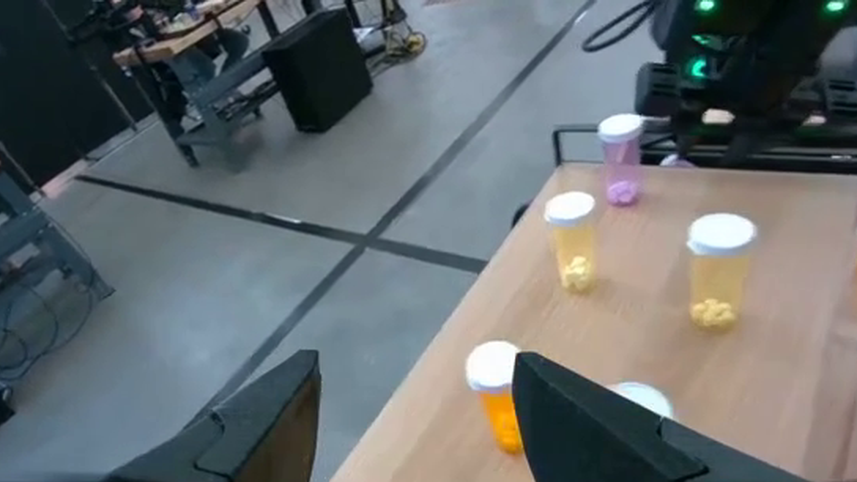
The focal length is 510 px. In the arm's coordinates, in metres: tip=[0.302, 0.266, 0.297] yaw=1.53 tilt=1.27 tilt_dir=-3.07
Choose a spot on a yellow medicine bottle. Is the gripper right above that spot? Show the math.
Yellow medicine bottle: pixel (720, 233)
Where the gripper would land: below the picture
Error right in the picture ≈ 0.125 m
Error up in the picture ≈ 0.130 m
Picture right, in the arm's axes = (cos(yaw), sin(yaw)) = (cos(1.53), sin(1.53)) = (0.041, 0.999)
Picture up, in the arm's axes = (-sin(yaw), cos(yaw)) = (-0.999, 0.041)
Move = error right × picture right + error up × picture up = 0.125 × (0.041, 0.999) + 0.130 × (-0.999, 0.041) = (-0.125, 0.130) m
New position = tip + move = (0.302, 0.266) + (-0.125, 0.130) = (0.177, 0.396) m
Distance to move = √((-0.125)² + 0.130²) = 0.180 m
Lined up (within 0.02 m)? 0.180 ≥ 0.02, so no
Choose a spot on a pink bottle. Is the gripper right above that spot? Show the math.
Pink bottle: pixel (619, 131)
Where the gripper would land: below the picture
Error right in the picture ≈ 0.123 m
Error up in the picture ≈ 0.253 m
Picture right, in the arm's axes = (cos(yaw), sin(yaw)) = (cos(1.53), sin(1.53)) = (0.041, 0.999)
Picture up, in the arm's axes = (-sin(yaw), cos(yaw)) = (-0.999, 0.041)
Move = error right × picture right + error up × picture up = 0.123 × (0.041, 0.999) + 0.253 × (-0.999, 0.041) = (-0.248, 0.133) m
New position = tip + move = (0.302, 0.266) + (-0.248, 0.133) = (0.054, 0.399) m
Distance to move = √((-0.248)² + 0.133²) = 0.281 m
Lined up (within 0.02 m)? 0.281 ≥ 0.02, so no
